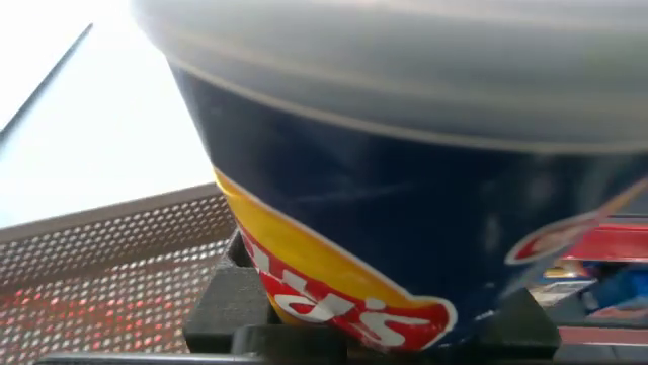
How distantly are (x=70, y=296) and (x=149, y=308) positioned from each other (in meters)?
0.098

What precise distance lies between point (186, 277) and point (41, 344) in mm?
159

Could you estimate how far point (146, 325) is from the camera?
14.19 inches

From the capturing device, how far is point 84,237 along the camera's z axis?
1.195 feet

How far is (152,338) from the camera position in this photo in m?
0.353

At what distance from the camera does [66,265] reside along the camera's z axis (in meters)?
0.379

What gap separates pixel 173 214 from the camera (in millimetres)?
379

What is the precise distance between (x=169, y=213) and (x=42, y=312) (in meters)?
0.183

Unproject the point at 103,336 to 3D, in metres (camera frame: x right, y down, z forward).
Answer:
(-0.239, 0.162, 0.355)

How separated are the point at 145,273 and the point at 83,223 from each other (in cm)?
8.8

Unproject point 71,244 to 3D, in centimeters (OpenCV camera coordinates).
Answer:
(-28.2, 6.5, 36.6)

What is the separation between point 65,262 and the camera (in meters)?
0.376

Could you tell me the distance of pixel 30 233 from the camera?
1.140 ft

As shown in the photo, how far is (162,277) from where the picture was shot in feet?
1.283

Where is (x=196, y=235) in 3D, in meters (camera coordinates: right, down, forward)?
(-0.154, 0.059, 0.401)

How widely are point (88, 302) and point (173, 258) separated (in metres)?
0.101

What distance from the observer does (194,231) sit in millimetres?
397
